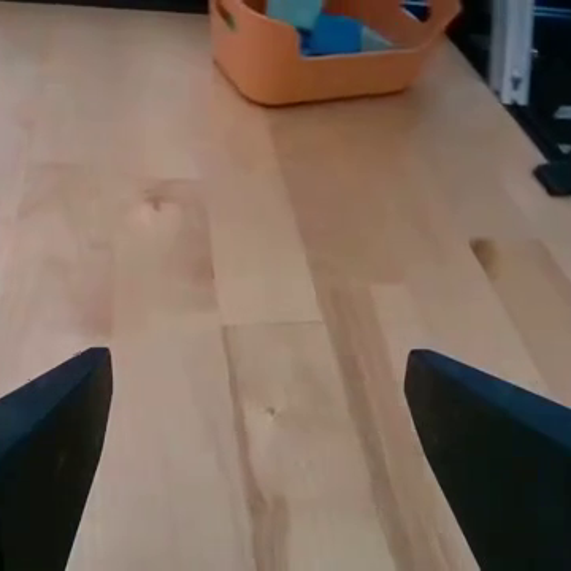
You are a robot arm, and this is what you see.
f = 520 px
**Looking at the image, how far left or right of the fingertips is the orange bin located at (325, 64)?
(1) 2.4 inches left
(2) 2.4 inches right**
2

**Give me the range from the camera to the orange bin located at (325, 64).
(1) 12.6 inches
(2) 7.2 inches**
1

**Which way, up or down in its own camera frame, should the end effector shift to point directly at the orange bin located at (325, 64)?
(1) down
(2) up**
2

